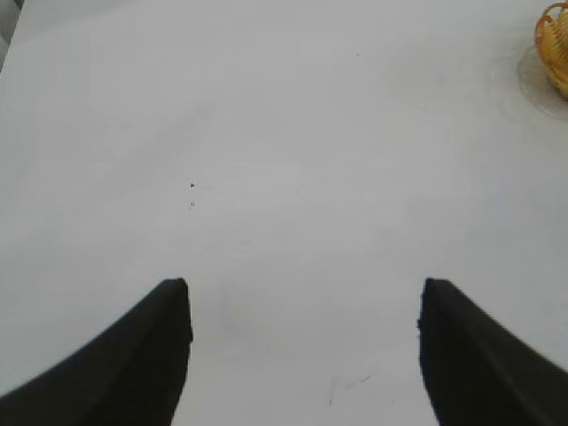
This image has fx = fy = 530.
(1) How far does the camera sit from the point at (472,58), in centimetres? Leave out the unit.
Solution: 48.5
(2) Compare the point at (273,214) with the point at (45,46): which one is closer to the camera?
Solution: point at (273,214)
(3) In this image, which is closer: the point at (246,20) or the point at (407,227)?
Solution: point at (407,227)
